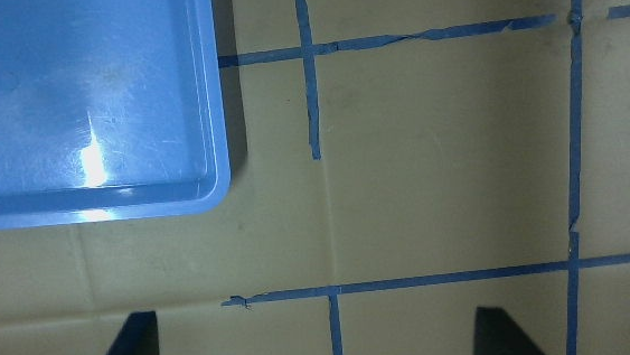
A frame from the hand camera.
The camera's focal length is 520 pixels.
(1) L/R offset to the tray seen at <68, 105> from the tips? Measure in m.
Solution: Left 0.204 m
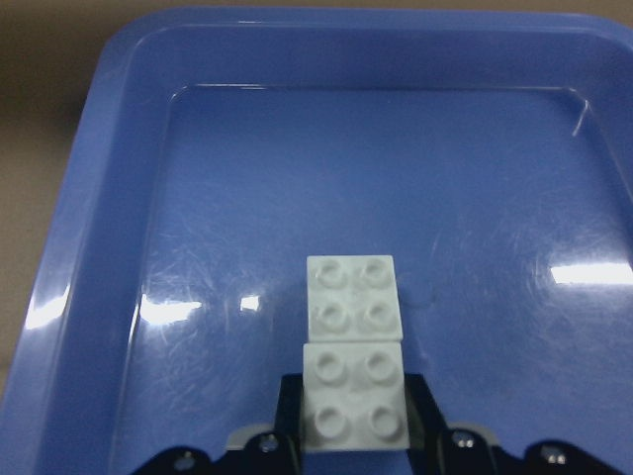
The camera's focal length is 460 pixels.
(2) L/R offset to the tray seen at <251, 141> from the tips? Measure in m.
Solution: Left 0.044 m
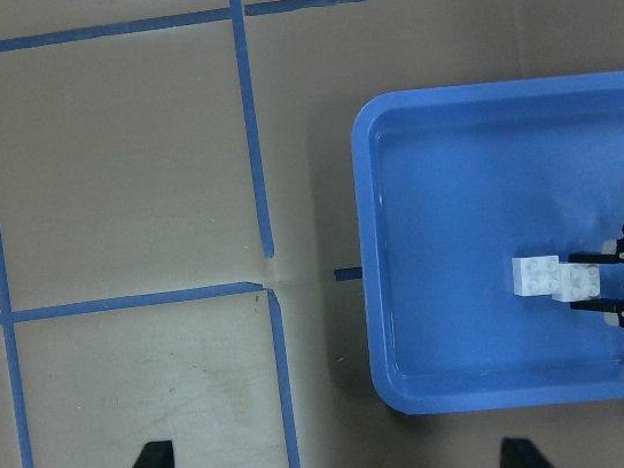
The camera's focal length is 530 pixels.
(3) L/R offset to the tray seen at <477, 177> from the tips? Measure in m.
Solution: Right 0.143 m
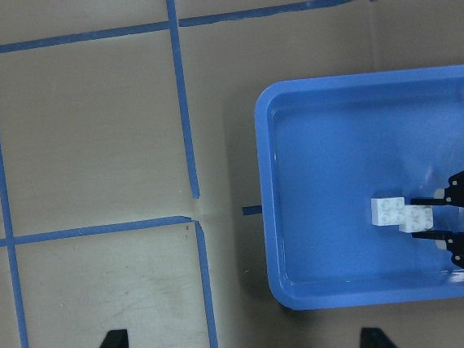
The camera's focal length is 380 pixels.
(4) L/R offset to the block seen at <387, 209> from the tips? Measure in m.
Solution: Right 0.188 m
